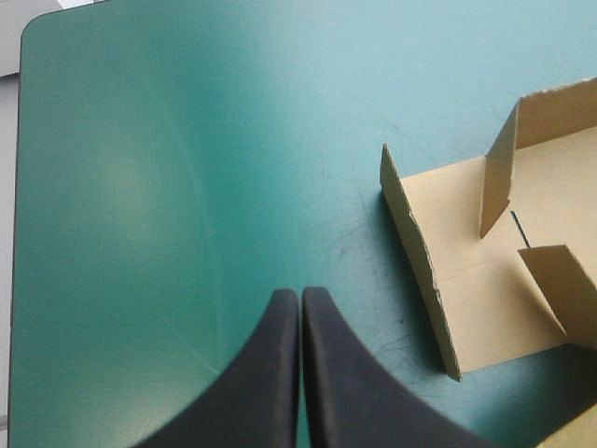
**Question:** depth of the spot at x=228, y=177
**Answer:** Roughly 46.2 cm.

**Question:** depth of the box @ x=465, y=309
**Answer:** Roughly 38.7 cm.

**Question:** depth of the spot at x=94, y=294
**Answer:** Roughly 43.4 cm.

